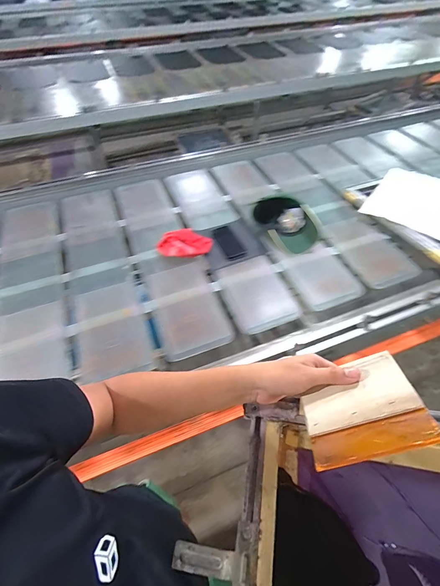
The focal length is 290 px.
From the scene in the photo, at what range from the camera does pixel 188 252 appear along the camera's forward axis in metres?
0.97

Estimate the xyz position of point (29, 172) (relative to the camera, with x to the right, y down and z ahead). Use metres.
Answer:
(-1.555, -0.981, 2.327)

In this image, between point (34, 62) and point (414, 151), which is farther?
point (34, 62)

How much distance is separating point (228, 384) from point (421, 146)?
1.80 meters

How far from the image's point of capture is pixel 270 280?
0.96 meters

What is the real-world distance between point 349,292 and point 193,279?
0.50 meters

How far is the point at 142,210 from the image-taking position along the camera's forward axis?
1156 mm

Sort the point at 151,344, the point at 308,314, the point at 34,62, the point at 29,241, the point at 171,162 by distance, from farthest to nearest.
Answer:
the point at 34,62 > the point at 171,162 > the point at 29,241 > the point at 308,314 > the point at 151,344

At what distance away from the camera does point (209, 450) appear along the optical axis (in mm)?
1296

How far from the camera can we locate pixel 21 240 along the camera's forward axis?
1.06m

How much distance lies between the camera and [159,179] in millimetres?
1288

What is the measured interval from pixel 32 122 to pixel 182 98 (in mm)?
879

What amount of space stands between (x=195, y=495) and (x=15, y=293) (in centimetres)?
105.7

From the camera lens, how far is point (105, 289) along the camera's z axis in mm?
910

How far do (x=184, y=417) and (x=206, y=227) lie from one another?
827 millimetres

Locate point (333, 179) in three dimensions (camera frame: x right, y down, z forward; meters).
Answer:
(0.521, -0.521, 1.303)

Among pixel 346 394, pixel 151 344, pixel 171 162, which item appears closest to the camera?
pixel 346 394

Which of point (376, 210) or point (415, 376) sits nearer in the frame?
point (376, 210)

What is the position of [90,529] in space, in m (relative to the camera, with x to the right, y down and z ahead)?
(-0.105, 0.193, 0.232)

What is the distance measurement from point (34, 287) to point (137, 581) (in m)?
0.88

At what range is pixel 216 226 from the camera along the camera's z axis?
1091 mm

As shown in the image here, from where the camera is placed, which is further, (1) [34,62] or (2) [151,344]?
(1) [34,62]

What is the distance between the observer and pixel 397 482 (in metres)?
0.36
